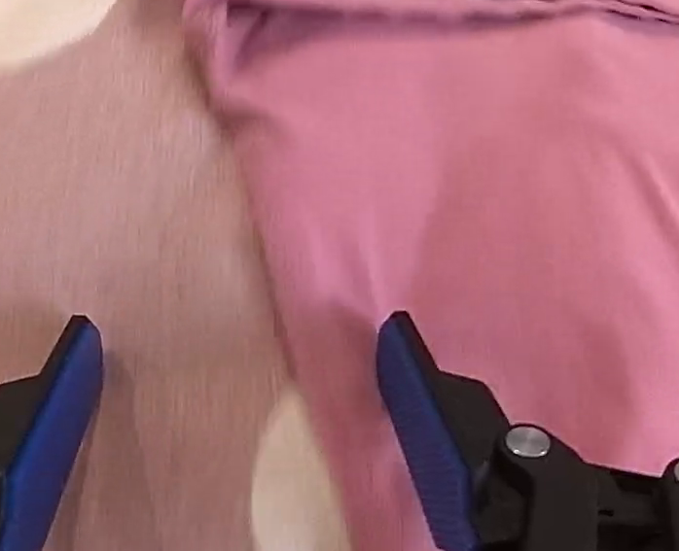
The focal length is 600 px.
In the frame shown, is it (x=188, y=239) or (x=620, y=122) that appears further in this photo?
(x=620, y=122)

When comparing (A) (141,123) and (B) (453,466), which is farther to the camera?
(A) (141,123)

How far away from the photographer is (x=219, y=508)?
4.21 inches

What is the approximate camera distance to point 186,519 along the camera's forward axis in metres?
0.105

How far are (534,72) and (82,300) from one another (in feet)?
0.482

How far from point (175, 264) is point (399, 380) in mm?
56

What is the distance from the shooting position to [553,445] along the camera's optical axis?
0.081 m

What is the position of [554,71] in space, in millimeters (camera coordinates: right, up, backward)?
(72, 62, -177)

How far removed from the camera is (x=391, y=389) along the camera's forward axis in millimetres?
111

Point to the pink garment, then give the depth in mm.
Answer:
[589,176], 157 mm

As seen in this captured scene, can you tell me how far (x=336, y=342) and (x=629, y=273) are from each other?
3.13 inches

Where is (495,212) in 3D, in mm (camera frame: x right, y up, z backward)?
(39, 15, -147)

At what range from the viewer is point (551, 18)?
193 mm

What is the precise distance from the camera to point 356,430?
4.58 inches

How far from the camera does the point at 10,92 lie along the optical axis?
0.477 feet

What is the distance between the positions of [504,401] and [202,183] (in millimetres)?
85

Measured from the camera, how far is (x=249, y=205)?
138 millimetres

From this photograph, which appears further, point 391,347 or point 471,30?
point 471,30
